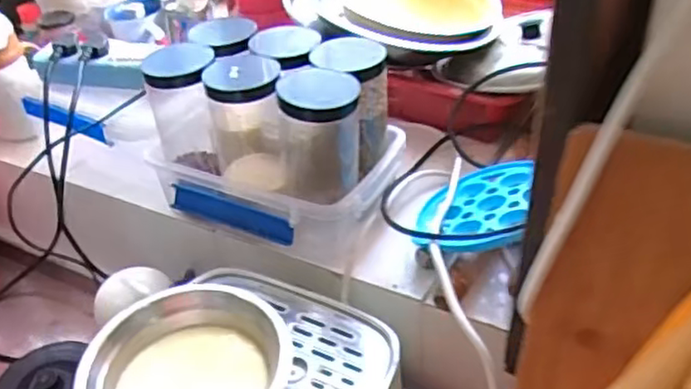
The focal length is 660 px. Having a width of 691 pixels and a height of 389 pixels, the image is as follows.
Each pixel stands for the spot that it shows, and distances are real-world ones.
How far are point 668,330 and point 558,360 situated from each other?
7.7 centimetres

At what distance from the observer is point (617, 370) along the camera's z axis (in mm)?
430

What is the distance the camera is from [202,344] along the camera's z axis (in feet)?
1.805

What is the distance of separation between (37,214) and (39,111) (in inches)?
5.45

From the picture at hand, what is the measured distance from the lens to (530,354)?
18.17 inches

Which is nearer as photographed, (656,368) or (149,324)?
(656,368)

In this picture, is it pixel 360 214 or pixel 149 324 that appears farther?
pixel 360 214

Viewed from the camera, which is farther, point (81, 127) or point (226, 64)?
point (81, 127)

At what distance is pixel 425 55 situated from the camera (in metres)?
0.781

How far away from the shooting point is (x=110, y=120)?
730mm

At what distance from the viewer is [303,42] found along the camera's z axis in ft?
2.123

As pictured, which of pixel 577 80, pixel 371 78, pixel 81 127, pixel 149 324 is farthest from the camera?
pixel 81 127

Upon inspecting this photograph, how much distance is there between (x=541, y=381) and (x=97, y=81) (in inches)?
22.48

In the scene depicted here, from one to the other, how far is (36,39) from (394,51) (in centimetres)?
54.9

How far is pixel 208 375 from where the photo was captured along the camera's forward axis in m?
0.532

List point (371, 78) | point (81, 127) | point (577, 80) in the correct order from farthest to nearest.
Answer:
1. point (81, 127)
2. point (371, 78)
3. point (577, 80)

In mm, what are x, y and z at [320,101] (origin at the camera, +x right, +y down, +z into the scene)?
(-21, -78, 558)

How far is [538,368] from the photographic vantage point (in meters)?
0.460

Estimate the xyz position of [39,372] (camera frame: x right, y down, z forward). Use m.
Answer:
(-0.353, 0.206, 0.749)

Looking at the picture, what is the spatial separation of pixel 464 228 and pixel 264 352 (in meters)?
0.220

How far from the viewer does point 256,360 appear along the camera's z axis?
0.537 m

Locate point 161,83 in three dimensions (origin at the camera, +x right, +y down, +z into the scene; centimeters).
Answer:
(-17.5, -10.6, 62.6)

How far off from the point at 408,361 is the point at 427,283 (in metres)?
0.084
